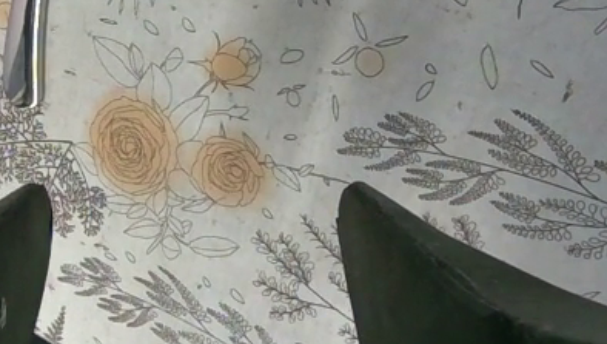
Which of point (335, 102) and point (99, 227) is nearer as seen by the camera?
point (335, 102)

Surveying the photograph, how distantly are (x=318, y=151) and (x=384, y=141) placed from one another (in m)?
0.023

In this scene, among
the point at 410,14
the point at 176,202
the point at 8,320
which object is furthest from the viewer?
the point at 176,202

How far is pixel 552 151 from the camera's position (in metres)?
0.203

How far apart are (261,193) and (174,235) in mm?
42

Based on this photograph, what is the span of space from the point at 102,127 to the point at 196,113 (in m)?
0.043

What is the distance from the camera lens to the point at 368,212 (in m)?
0.126

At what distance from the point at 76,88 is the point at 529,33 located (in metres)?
0.163

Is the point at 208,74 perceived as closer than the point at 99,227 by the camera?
Yes

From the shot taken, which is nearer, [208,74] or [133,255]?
[208,74]

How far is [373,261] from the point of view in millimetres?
123

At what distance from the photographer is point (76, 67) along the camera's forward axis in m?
0.250

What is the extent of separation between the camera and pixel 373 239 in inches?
4.84

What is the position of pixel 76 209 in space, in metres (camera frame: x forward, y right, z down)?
(0.270, -0.095, 0.016)

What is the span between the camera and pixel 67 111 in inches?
10.14

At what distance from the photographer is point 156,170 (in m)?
0.251

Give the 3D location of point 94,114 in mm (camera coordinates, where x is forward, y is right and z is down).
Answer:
(254, -82, -22)

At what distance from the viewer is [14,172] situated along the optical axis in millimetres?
276

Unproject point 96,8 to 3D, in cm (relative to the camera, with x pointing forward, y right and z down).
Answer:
(24.0, -7.8, -6.2)

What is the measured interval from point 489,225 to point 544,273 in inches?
0.81

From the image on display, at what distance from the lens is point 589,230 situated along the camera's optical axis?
0.206 metres

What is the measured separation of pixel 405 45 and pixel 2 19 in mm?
164

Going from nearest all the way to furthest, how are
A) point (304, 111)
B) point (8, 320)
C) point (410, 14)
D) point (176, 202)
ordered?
point (8, 320) < point (410, 14) < point (304, 111) < point (176, 202)
